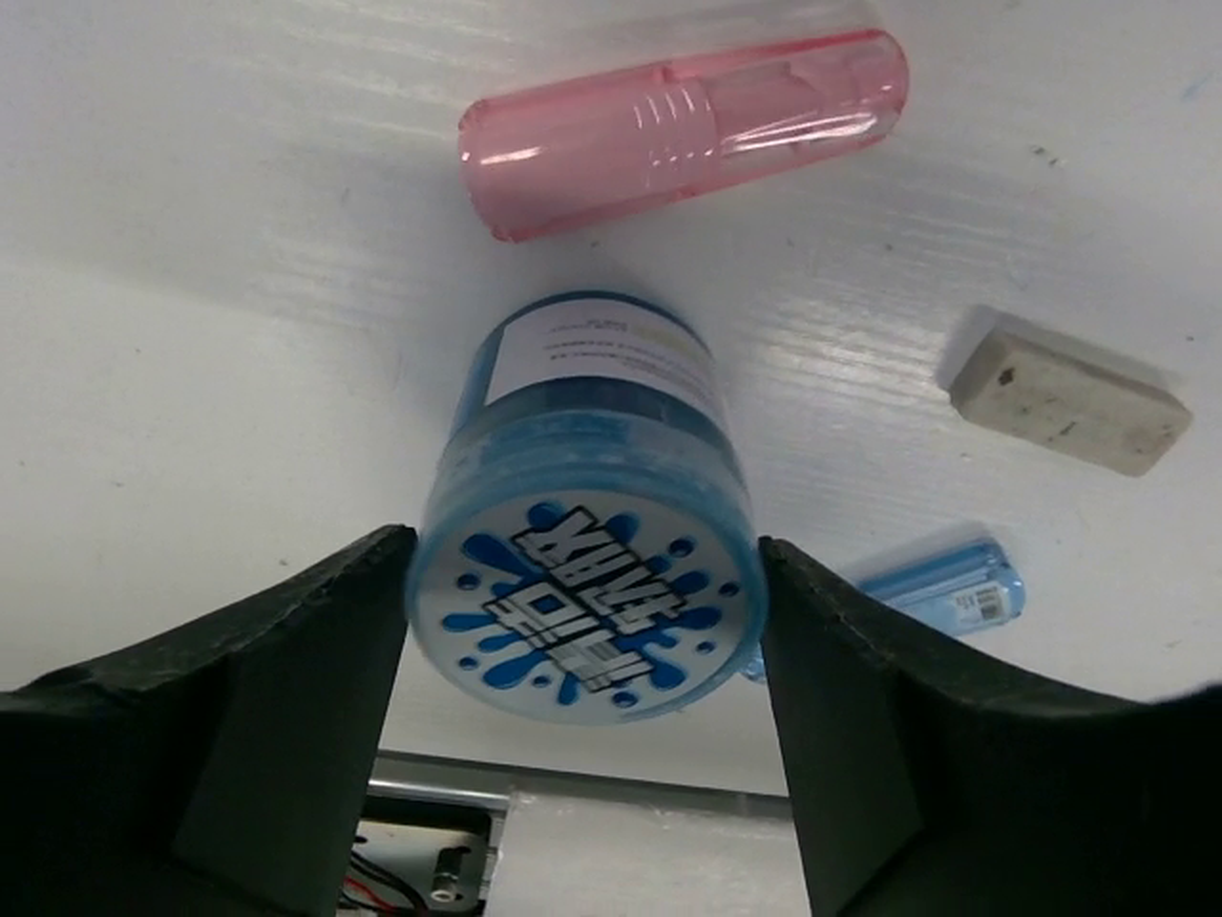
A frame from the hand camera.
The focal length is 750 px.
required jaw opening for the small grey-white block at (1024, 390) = 0.022 meters
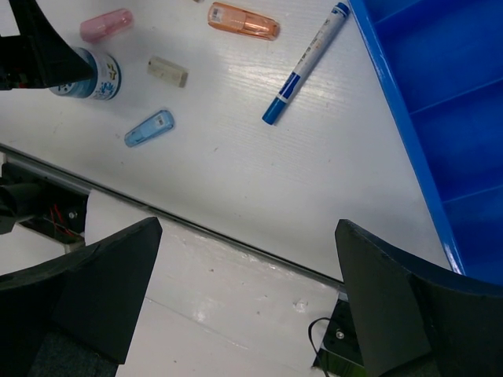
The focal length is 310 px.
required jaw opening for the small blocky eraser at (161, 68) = 0.024 meters
